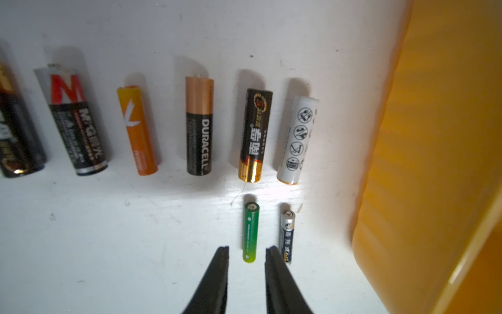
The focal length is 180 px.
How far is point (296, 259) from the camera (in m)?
0.148
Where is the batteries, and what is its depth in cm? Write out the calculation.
Location: (199, 128)
Endpoints: (199, 76), (199, 175)
Size in the image = 175 - 76 = 99 px
Actual size ~ 4.7 cm
Depth = focal length * actual size / size in the image = 180 * 4.7 / 99 = 8.5 cm
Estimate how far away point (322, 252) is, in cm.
14.9
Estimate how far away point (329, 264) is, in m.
0.155
